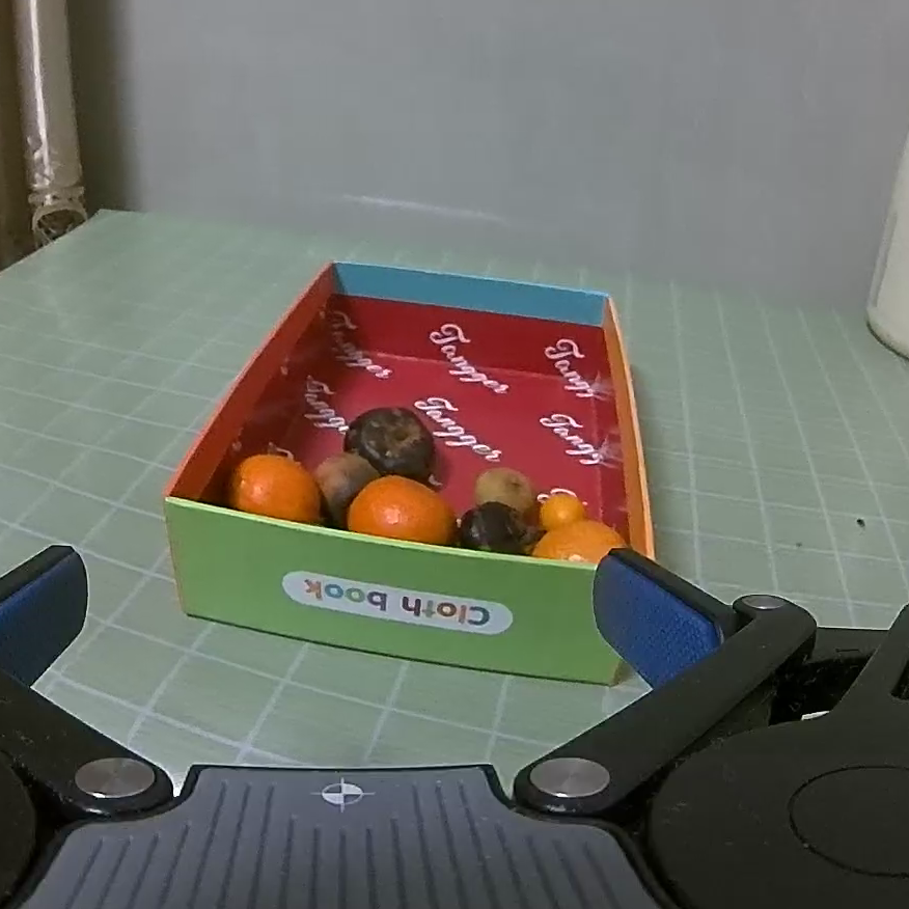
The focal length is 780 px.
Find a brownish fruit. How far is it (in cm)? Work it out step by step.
Pixel: (392, 439)
Edges: (346, 431), (434, 449)
Size in the image = √((434 − 346)² + (449 − 431)²) = 90 px
Actual size ≈ 4.1 cm
Depth = focal length × actual size / size in the image = 780 × 4.1 / 90 = 35.5 cm
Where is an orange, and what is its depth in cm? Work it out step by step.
Pixel: (397, 510)
Edges: (352, 501), (453, 515)
Size in the image = √((453 − 352)² + (515 − 501)²) = 102 px
Actual size ≈ 3.9 cm
Depth = focal length × actual size / size in the image = 780 × 3.9 / 102 = 29.8 cm
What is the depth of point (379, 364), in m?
0.46
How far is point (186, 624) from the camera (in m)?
0.28
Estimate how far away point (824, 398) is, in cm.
43.4
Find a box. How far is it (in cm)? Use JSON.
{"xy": [519, 374], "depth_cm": 45.6}
